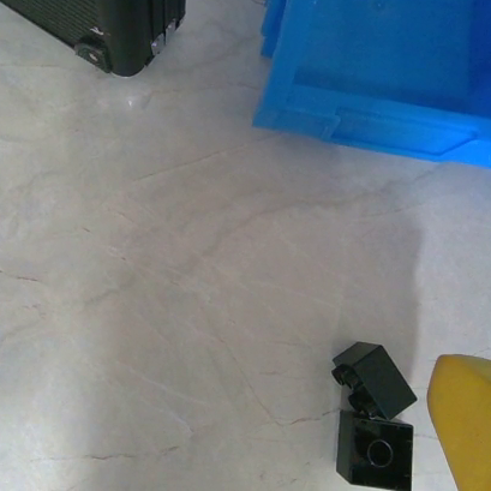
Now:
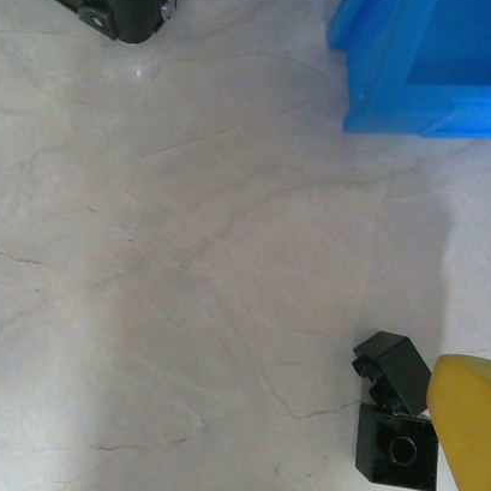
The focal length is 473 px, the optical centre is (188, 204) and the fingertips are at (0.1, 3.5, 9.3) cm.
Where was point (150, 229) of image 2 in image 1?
[142, 248]
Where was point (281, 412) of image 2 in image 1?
[266, 420]
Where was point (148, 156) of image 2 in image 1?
[139, 180]
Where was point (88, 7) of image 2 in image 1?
[84, 44]
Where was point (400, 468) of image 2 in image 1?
[378, 470]
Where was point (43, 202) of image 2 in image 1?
[41, 222]
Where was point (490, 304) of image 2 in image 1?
[459, 315]
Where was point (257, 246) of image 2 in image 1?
[241, 263]
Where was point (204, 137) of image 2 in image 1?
[192, 162]
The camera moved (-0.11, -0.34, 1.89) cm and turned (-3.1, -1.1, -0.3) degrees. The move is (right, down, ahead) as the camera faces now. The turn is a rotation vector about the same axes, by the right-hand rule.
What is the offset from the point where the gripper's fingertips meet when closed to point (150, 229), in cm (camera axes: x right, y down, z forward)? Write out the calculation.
Match in image 1: (142, 248)
Lens distortion: small
With the camera's turn undone = (142, 248) rotated by (3.1, 1.1, 0.3) degrees = (151, 222)
Shift in y = 222 - 229 = -7 px, too small to triangulate
Estimated depth ~ 25.9 cm
Right of the camera = (x - centre x) * depth / focal length = (150 - 188) * 25.9 / 473 = -2.1 cm
Down from the camera = (y - centre y) * depth / focal length = (229 - 204) * 25.9 / 473 = 1.4 cm
Offset = (right, down, depth) - fingertips = (-2.1, 1.4, 25.9) - (0.1, 3.5, 9.3) = (-2.2, -2.1, 16.6) cm
If I closed now, would that point be between the fingertips? no
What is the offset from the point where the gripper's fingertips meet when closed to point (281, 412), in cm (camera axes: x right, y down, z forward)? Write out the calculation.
Match in image 1: (266, 420)
Lens distortion: small
With the camera's turn undone = (266, 420) rotated by (3.1, 1.1, 0.3) degrees = (272, 391)
Shift in y = 391 - 412 = -21 px
Pixels from centre = 391 - 204 = 187 px
Depth = (focal length * move down - pixels from centre * move ahead) / shift = (473 * (-0.34) - 187 * 1.89) / (-21) = (-160.82 - 353.43) / (-21) = -514.25 / (-21) = 24.5 cm
Right of the camera = (x - centre x) * depth / focal length = (281 - 188) * 24.5 / 473 = 4.8 cm
Down from the camera = (y - centre y) * depth / focal length = (412 - 204) * 24.5 / 473 = 10.8 cm
Offset = (right, down, depth) - fingertips = (4.8, 10.8, 24.5) - (0.1, 3.5, 9.3) = (4.7, 7.3, 15.2) cm
If I closed now, would that point be between the fingertips? no
